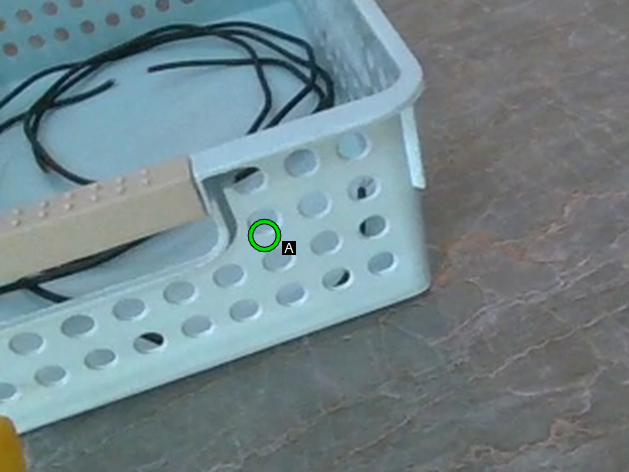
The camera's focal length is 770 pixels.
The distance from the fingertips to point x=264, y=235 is 12.7 centimetres.
